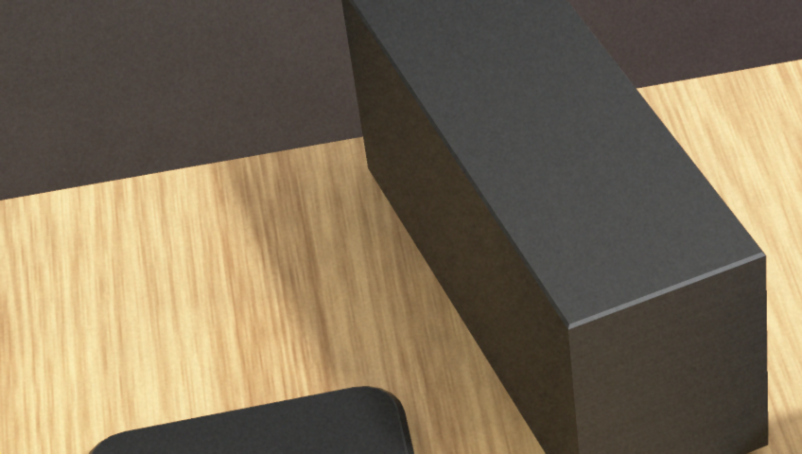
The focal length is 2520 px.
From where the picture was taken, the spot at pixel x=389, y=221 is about 25 in away.
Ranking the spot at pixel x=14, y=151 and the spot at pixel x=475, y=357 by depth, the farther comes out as the spot at pixel x=14, y=151.
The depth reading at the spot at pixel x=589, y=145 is 22 in.
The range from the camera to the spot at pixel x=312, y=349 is 24 in.
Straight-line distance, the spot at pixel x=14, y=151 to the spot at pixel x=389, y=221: 10 in.
